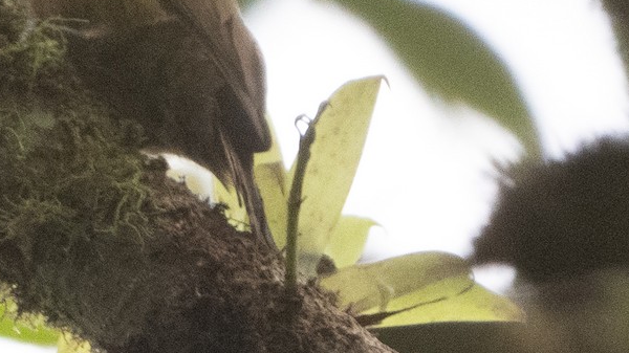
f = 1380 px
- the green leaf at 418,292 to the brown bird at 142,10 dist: 11.5 centimeters
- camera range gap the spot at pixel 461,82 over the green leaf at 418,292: 9.0 centimeters
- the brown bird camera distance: 39.4 centimeters
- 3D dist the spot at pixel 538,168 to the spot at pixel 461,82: 4.3 centimeters
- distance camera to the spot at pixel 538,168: 46.8 centimeters
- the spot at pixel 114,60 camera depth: 38.7 centimeters
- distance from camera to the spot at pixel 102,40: 38.5 centimeters
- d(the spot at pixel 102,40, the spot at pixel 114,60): 0.7 centimeters
